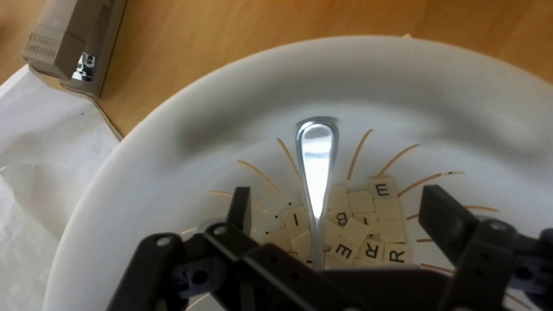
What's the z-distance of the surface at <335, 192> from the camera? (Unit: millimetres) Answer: I'd estimate 264mm.
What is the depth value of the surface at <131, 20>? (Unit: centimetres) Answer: I'd say 30.0cm.
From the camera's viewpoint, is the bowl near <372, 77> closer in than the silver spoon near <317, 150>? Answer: Yes
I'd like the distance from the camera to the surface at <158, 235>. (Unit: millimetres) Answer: Its depth is about 107mm.
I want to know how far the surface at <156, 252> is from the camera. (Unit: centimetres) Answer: Estimated at 10.0cm.
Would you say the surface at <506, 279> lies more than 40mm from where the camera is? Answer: Yes
